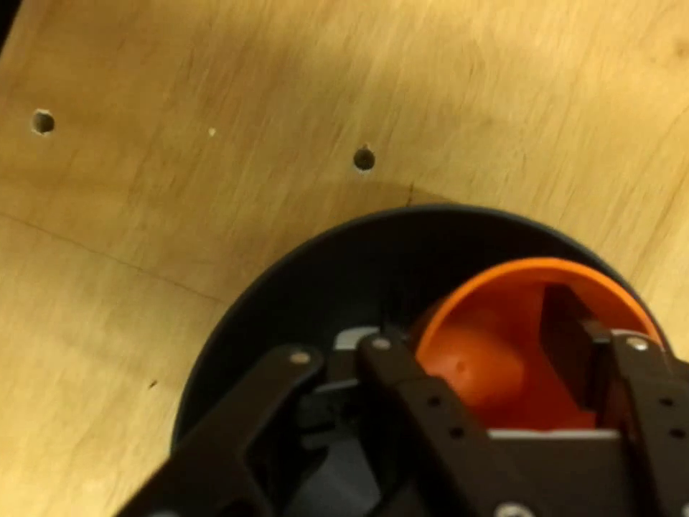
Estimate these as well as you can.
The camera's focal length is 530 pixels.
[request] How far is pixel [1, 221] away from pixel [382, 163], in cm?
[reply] 15.8 centimeters
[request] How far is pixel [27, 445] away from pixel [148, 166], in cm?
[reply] 12.7 centimeters
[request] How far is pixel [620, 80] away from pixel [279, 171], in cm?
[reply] 15.4 centimeters
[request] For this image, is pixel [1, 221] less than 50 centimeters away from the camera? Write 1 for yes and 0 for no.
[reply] 1
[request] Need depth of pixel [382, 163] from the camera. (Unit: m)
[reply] 0.225 meters
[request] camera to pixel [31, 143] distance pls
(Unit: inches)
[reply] 8.9 inches
